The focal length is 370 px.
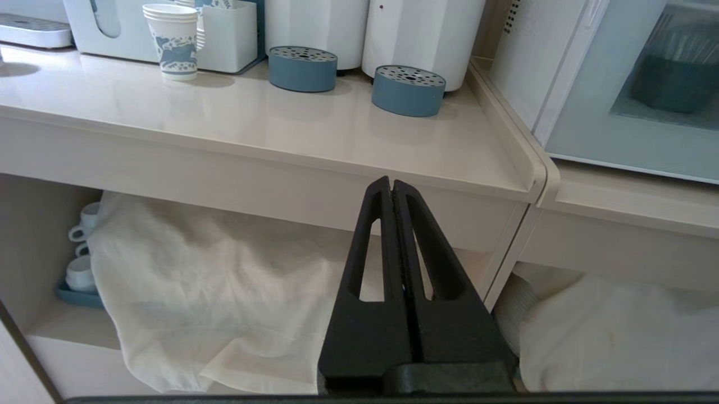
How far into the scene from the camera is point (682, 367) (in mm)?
664

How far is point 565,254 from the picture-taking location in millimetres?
465

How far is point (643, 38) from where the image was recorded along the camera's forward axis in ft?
1.304

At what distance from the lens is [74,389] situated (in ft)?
2.623

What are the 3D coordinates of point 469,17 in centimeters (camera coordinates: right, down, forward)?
(18.7, -31.6, 61.4)

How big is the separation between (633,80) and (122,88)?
673 mm

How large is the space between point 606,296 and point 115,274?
35.92 inches

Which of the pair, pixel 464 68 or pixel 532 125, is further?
pixel 464 68

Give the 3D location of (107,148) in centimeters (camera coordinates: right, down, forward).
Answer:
(-30.9, -6.9, 44.5)

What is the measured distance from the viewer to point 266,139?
0.445 meters

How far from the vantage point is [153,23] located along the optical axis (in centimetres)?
52.9

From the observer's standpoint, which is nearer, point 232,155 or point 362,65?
point 232,155

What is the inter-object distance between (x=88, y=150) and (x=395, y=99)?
1.388 ft

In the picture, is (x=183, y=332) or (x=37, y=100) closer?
(x=37, y=100)

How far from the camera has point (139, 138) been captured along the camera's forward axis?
1.422ft

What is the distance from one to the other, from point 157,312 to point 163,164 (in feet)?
1.353

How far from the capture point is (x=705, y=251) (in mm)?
433

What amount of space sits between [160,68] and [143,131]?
0.673 ft

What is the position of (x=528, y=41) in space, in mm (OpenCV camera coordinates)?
(274, -264, 585)

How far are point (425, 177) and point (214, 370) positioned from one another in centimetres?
56.9

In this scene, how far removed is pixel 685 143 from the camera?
456mm
